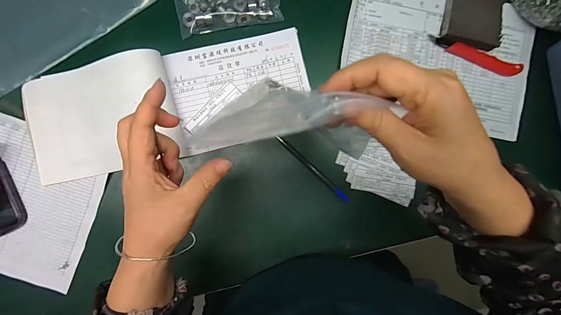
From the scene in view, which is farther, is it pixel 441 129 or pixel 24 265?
pixel 24 265

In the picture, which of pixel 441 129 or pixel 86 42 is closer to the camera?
pixel 441 129

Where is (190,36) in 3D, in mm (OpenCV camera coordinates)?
(-127, -171, 405)

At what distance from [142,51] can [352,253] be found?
0.40m

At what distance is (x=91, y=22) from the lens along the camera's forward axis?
406mm

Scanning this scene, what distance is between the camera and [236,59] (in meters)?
0.41

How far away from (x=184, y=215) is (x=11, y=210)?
345mm

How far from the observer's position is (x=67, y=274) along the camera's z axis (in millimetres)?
403

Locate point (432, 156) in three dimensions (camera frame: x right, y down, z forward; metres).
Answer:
(0.087, 0.000, 0.163)

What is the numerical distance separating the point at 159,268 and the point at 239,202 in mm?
222

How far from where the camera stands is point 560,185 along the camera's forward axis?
0.43m

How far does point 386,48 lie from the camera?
1.387ft

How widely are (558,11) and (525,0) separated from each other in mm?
48

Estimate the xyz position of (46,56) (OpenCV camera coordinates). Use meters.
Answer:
(-0.328, -0.142, 0.406)

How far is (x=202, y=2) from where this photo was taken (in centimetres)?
40.0

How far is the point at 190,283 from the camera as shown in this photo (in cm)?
40.0

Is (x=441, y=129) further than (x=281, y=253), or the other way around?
(x=281, y=253)

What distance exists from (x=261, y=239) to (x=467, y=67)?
41.0cm

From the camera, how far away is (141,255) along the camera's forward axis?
0.727 feet

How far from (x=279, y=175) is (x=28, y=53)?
1.292 feet

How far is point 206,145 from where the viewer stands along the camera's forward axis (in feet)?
1.35
